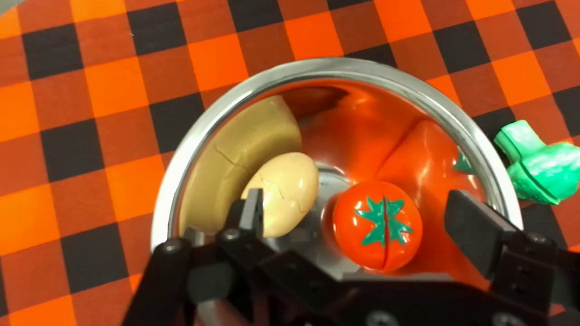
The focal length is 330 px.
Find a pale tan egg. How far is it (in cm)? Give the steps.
Pixel: (290, 192)
Edges: (267, 161), (300, 220)
Size in the image = sqrt((300 - 267)**2 + (220 - 161)**2) = 68 px
True size ~ 4.5 cm
Distance = focal length * true size / size in the image = 330 * 4.5 / 68 = 21.8 cm
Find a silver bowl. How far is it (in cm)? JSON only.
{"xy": [335, 68], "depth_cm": 19.6}
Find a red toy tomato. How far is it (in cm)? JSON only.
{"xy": [378, 226], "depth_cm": 21.5}
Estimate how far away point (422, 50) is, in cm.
28.7
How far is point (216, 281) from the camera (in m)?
0.113
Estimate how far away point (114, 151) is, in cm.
25.8
